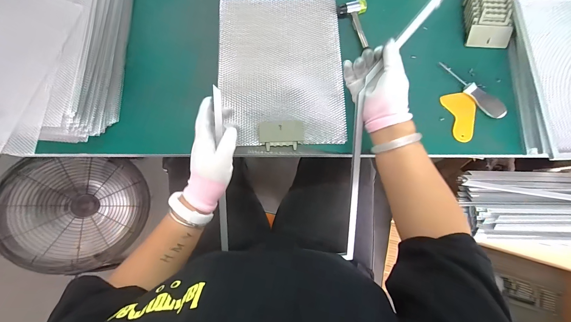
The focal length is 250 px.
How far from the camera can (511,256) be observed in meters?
0.967

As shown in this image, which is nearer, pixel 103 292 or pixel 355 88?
pixel 103 292

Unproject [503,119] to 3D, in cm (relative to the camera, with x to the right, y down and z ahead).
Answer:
(42.9, -8.1, 49.5)

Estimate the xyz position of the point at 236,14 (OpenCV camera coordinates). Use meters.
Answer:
(-0.103, -0.310, 0.532)

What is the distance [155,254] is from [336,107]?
40.4 centimetres

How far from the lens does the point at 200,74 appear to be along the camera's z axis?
0.659m

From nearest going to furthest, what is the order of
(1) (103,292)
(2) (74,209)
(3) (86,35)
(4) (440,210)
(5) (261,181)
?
1. (1) (103,292)
2. (4) (440,210)
3. (3) (86,35)
4. (2) (74,209)
5. (5) (261,181)

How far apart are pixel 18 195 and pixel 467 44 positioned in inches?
51.08

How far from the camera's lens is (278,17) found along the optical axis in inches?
21.34

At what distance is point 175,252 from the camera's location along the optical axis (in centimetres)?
38.3

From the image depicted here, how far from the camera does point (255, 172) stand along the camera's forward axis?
122.4 centimetres

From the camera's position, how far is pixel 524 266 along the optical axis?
3.092 feet

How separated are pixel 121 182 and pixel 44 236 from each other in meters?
0.273

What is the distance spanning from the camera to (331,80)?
513 mm

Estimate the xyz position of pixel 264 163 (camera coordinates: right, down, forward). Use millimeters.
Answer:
(-98, 11, 1199)

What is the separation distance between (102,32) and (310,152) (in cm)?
43.1

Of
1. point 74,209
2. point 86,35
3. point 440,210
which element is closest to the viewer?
point 440,210

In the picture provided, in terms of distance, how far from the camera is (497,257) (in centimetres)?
101.5

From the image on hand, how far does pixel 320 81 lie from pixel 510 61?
393mm

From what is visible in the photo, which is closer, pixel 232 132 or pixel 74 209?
pixel 232 132

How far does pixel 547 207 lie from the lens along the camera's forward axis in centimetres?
63.3

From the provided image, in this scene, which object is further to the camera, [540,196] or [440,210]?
[540,196]

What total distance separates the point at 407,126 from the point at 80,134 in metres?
0.536
